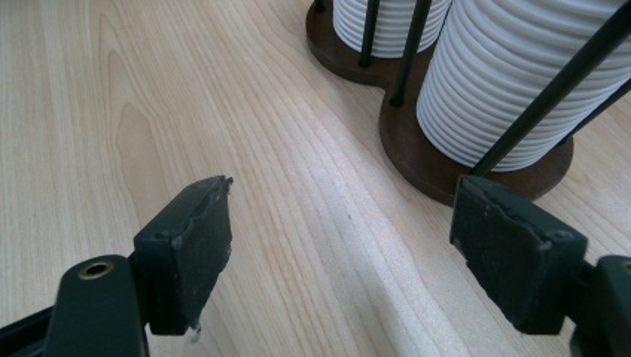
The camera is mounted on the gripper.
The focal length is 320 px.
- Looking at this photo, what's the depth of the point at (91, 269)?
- 6.4 cm
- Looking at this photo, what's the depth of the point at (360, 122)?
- 20.4 cm
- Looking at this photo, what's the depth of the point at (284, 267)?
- 16.3 cm
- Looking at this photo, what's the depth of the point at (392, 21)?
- 18.9 cm
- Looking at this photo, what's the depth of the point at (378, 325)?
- 14.9 cm
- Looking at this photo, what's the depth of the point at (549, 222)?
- 6.9 cm
